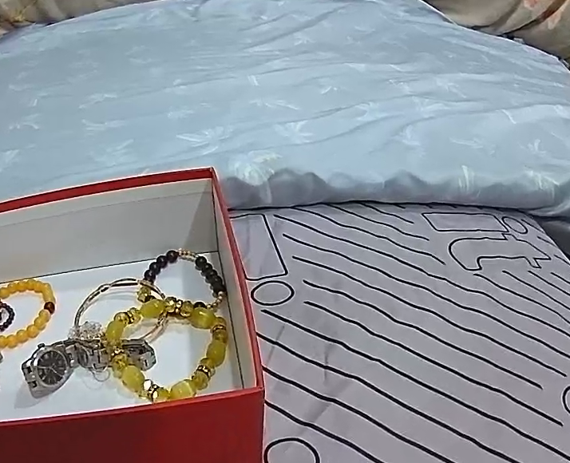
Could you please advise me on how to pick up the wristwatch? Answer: Please grip it gently by its metal band, avoiding pressure on the watch face and taking care not to snag the nearby jewelry.
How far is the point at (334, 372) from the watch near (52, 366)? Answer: around 16 centimeters
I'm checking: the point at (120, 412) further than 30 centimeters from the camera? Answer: no
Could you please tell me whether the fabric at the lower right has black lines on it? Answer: Yes, it does.
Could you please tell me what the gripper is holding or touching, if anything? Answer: No gripper is visible in the photo, and nothing can be seen being held or touched by one.
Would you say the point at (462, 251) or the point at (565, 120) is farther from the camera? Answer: the point at (565, 120)
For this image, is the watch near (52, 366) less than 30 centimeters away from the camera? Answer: yes
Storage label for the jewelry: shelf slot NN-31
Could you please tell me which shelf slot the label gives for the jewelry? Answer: The label gives shelf slot NN-31 for the jewelry.
